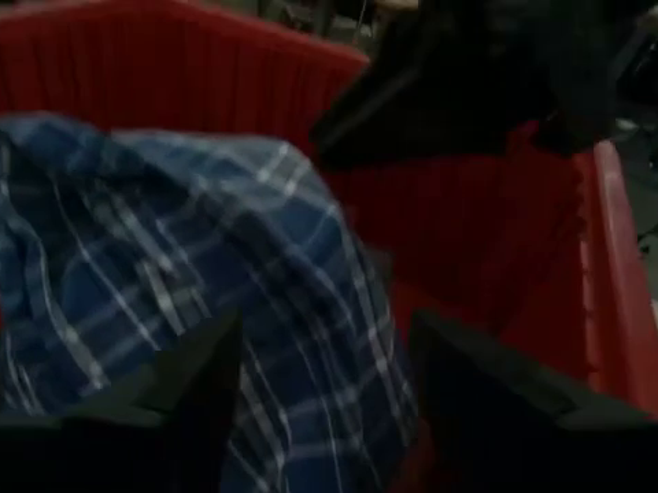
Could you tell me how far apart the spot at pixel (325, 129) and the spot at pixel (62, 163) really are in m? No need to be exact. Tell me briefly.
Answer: About 0.12 meters apart.
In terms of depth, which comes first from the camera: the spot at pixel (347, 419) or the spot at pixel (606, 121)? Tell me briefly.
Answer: The spot at pixel (606, 121) is nearer.
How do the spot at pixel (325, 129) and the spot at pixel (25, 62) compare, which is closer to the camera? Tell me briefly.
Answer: The spot at pixel (325, 129) is closest.
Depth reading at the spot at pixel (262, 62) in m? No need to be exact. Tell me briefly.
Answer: Looks like 0.40 meters.
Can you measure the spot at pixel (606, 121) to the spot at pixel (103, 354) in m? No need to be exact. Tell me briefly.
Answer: Estimated: 0.21 meters.
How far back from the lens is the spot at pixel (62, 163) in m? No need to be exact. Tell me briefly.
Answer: I'd estimate 0.18 meters.
